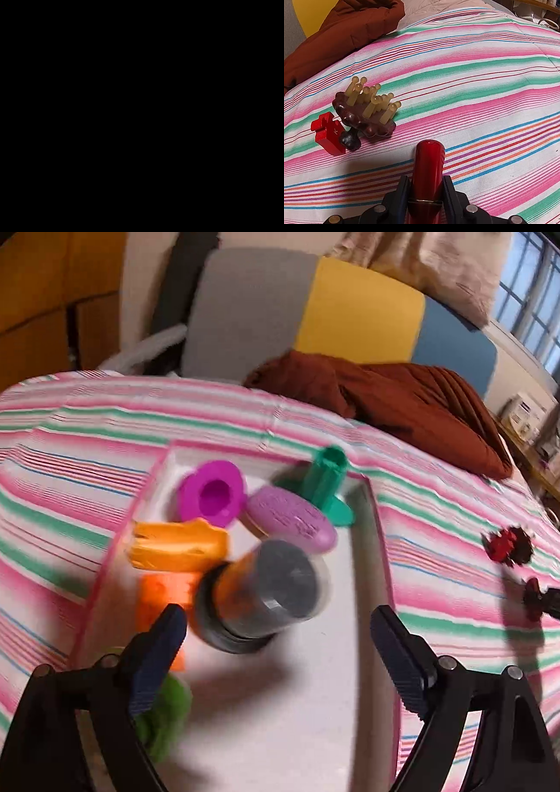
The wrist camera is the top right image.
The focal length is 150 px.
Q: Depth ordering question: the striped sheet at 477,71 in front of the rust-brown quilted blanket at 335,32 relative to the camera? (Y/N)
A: Y.
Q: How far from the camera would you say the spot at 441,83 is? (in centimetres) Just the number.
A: 17.6
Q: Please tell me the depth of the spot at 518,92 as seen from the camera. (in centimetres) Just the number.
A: 15.6
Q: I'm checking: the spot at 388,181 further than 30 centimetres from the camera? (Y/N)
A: N.
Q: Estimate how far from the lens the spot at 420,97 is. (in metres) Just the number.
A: 0.168
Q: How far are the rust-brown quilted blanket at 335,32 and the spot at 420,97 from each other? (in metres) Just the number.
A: 0.207
